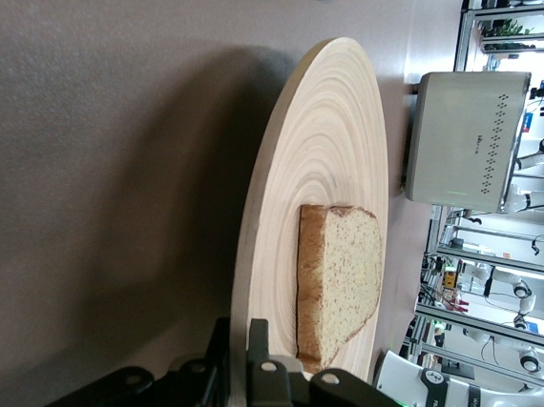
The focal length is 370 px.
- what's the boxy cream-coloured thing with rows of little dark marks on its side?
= it looks like a toaster.
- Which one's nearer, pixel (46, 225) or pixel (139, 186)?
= pixel (46, 225)
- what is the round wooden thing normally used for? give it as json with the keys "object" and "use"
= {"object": "round wooden plate", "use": "holding or serving food"}
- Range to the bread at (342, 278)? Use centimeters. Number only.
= 27
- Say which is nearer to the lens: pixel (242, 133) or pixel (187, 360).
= pixel (187, 360)
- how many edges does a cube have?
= 12 edges
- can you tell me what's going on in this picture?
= a slice of bread sits on a round wooden plate in front of a robot's black gripper, with a pale boxy appliance and some white robot arms in the background.
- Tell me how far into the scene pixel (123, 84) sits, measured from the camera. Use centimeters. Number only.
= 15
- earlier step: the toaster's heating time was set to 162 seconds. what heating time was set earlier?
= it was set to 162 seconds.
